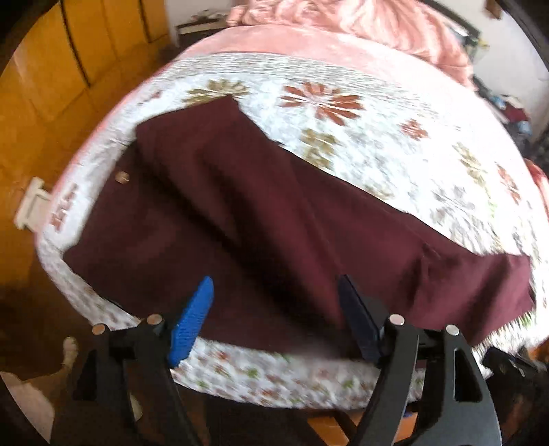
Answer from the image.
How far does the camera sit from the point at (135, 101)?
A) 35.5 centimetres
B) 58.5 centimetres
A)

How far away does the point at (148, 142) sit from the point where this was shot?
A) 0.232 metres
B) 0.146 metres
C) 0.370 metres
A)

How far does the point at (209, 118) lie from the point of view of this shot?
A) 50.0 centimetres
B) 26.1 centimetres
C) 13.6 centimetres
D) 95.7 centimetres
B)

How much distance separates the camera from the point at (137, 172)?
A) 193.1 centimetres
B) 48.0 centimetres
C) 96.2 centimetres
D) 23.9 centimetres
D)

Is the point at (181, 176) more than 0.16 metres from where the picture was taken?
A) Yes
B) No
A)

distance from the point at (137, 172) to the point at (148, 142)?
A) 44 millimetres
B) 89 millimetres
A)

